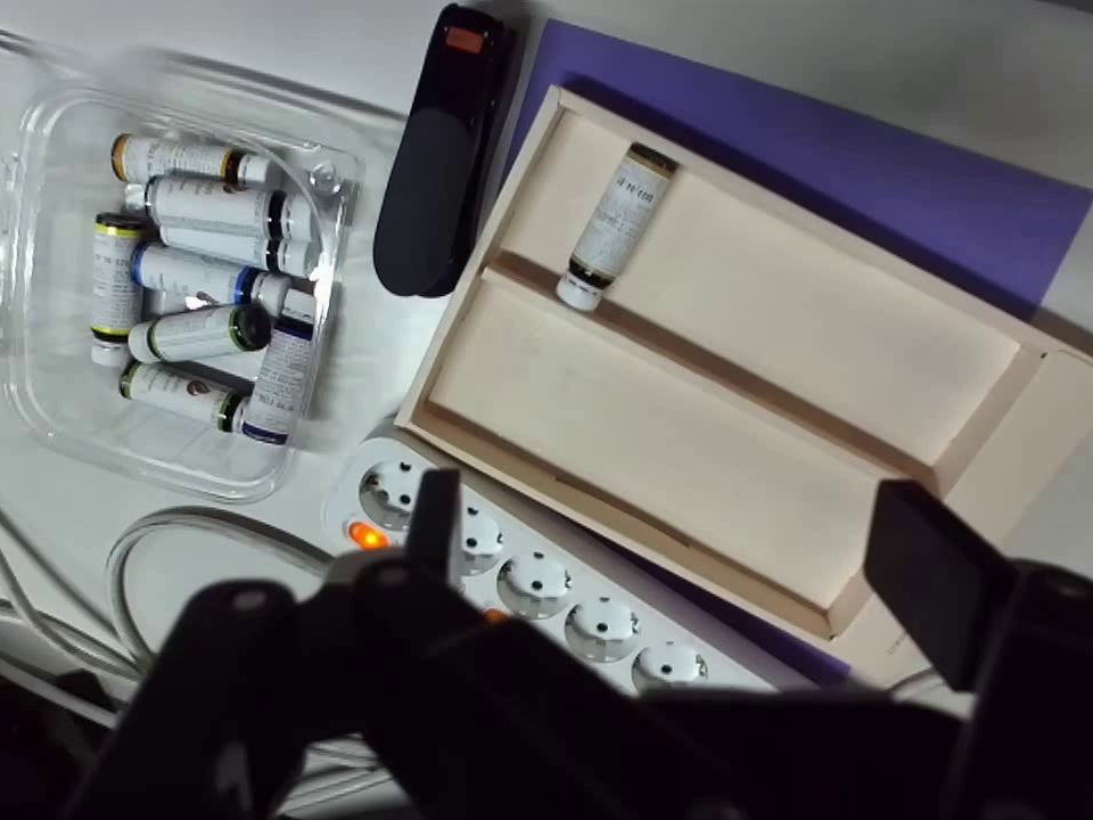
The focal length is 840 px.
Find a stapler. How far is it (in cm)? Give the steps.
Location: (442, 161)
Opposite edges: (400, 143), (484, 163)
Span in pixels = sqrt((484 - 400)^2 + (163 - 143)^2) = 86 px
True span ≈ 3.7 cm
Distance from the camera = focal length * true span / span in pixels = 840 * 3.7 / 86 = 36.1 cm
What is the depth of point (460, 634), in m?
0.098
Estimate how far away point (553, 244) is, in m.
0.408
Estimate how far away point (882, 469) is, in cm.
40.9
